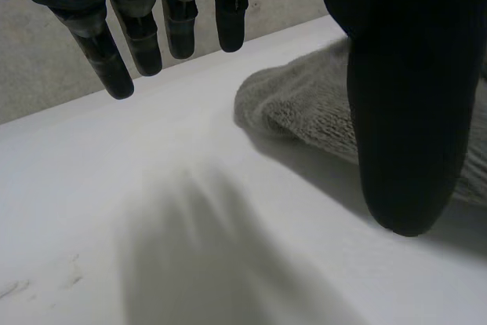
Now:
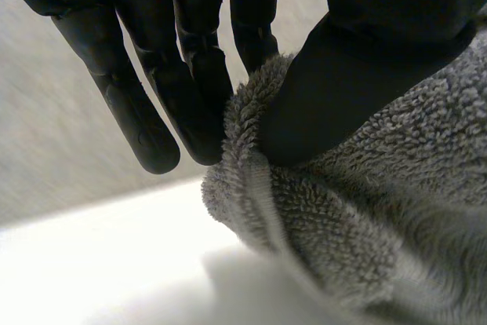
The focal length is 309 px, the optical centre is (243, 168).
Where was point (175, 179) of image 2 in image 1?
[206, 51]
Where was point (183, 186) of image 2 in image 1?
[213, 55]
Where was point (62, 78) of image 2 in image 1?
out of view
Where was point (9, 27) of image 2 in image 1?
out of view
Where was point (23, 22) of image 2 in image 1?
out of view
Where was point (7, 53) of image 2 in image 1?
out of view
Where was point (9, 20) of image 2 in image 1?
out of view
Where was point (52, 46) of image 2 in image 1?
out of view
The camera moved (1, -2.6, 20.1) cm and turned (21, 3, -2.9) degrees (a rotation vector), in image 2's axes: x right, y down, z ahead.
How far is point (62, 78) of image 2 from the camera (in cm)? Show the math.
In image 1: out of view, so can't triangulate
Depth ≈ 51.1 cm
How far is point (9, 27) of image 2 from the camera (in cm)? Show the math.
In image 1: out of view, so can't triangulate
Depth ≈ 47.3 cm
